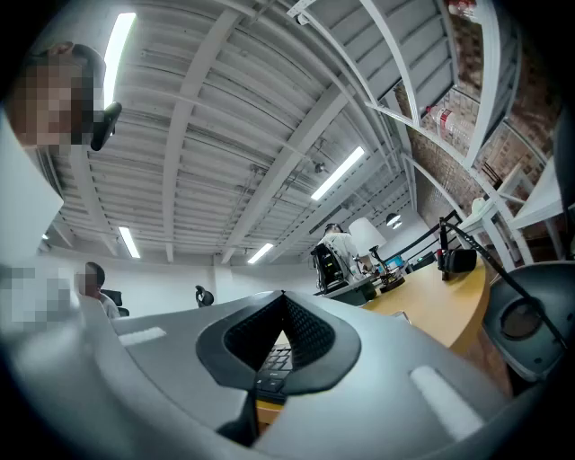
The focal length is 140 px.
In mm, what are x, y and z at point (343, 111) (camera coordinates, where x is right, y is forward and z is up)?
(961, 1763, 1928)

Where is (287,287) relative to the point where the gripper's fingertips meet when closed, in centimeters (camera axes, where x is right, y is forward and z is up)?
(4.8, 503.6, -236.1)

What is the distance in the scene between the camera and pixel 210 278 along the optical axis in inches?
151.93

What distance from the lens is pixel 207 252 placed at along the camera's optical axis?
4156mm

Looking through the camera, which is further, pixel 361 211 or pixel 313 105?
pixel 361 211

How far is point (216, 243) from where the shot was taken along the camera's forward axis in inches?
152.31

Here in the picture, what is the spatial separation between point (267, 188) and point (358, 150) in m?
1.634

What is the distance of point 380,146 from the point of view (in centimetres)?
208.3

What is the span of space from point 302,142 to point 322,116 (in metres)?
0.458

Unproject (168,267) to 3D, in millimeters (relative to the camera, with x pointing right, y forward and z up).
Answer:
(-3562, 3281, -1213)

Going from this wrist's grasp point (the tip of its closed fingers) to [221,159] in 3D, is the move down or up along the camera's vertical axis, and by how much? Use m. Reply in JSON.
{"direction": "up", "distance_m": 1.166}

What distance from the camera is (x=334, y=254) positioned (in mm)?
1239

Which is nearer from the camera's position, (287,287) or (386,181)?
(386,181)

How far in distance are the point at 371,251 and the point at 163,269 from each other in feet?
16.265

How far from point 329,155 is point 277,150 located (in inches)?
42.52

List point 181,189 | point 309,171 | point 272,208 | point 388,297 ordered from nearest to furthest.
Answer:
point 388,297, point 181,189, point 309,171, point 272,208

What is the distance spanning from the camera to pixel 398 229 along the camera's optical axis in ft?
13.171

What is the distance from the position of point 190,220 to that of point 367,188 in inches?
190.16

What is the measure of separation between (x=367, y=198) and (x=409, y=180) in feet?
4.527

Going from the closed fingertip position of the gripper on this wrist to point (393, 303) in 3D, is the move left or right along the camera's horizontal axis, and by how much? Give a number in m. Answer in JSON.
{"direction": "right", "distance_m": 0.331}

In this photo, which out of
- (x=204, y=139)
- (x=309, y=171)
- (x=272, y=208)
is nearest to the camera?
(x=204, y=139)

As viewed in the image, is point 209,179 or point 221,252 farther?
point 221,252

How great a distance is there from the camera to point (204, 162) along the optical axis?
1907 mm

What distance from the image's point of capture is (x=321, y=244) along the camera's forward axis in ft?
4.462

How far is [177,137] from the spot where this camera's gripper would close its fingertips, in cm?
223.9

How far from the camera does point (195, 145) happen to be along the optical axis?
5.376 ft

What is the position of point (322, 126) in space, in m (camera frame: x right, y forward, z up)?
(0.523, 1.630, 1.431)
